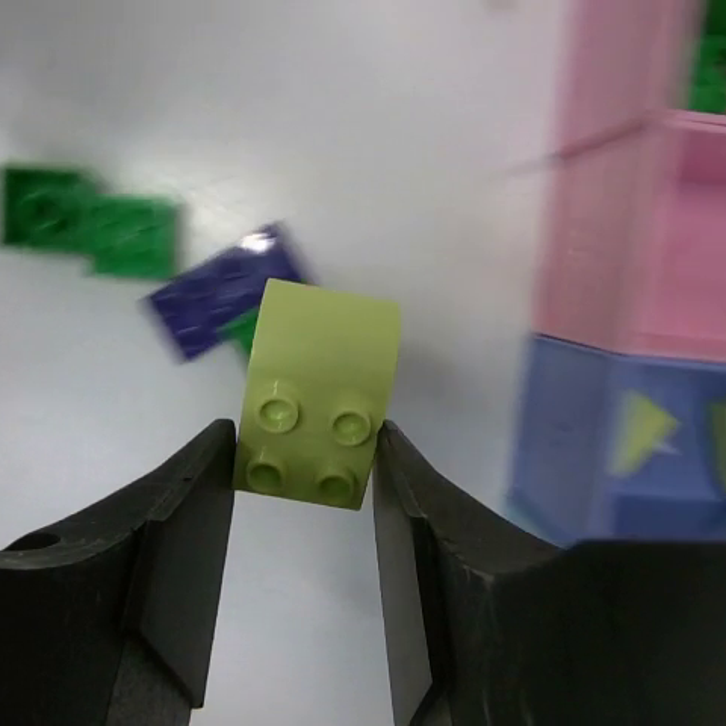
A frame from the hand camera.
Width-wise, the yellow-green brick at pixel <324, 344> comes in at 1.2 inches.
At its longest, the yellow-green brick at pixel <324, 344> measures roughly 1.9 inches.
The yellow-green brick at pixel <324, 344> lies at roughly 5.2 inches from the camera.
